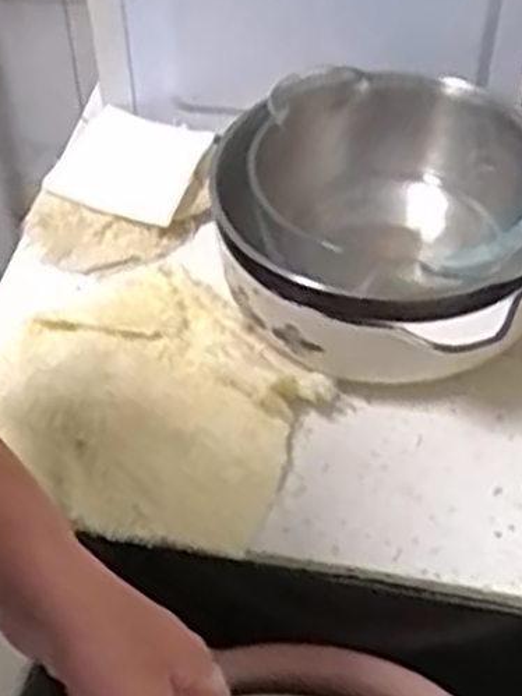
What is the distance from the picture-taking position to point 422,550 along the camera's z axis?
59.3 centimetres

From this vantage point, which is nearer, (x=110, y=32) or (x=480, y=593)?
(x=480, y=593)

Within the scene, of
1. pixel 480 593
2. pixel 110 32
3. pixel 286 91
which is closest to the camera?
pixel 480 593

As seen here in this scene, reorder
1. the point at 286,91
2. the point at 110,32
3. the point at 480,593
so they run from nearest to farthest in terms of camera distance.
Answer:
the point at 480,593 → the point at 286,91 → the point at 110,32

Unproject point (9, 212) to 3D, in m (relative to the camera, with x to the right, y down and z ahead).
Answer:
(-0.390, -0.207, 1.584)

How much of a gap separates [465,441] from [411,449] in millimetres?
34

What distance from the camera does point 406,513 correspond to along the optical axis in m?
0.615

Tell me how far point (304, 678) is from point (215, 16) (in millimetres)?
481

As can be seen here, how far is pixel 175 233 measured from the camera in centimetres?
79.0

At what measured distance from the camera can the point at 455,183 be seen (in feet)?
2.465

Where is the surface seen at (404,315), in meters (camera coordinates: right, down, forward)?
(0.080, -0.017, 0.600)

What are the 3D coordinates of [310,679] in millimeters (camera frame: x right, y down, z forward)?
(31, 211, 644)

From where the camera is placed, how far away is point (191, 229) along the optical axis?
2.570 feet

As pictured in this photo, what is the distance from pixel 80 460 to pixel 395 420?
0.202 meters

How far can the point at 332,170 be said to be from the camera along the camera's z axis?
0.705m

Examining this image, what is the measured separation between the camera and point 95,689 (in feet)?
1.315

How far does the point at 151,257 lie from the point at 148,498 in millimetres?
217

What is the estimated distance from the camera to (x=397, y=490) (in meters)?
0.626

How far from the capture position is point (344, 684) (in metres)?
0.641

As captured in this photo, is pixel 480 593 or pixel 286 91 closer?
pixel 480 593

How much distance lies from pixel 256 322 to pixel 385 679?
0.240m

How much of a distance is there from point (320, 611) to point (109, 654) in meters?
0.286
